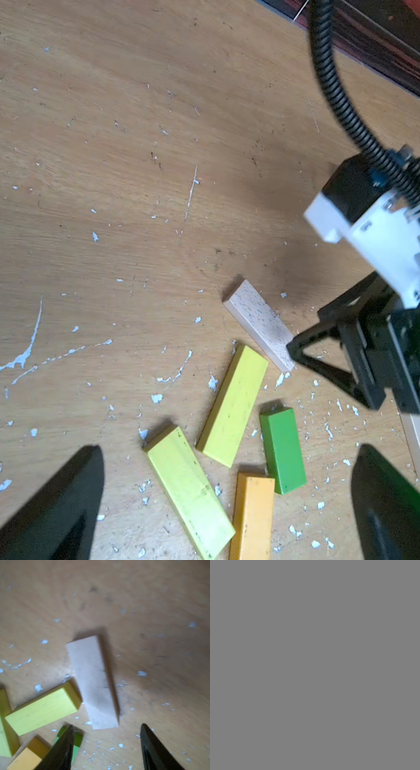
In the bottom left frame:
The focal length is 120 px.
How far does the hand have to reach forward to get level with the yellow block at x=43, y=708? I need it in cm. Roughly 2.9 cm ahead of the tips.
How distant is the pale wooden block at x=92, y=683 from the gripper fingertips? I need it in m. My estimate: 0.038 m.
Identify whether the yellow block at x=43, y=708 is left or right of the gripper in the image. I'm going with left.
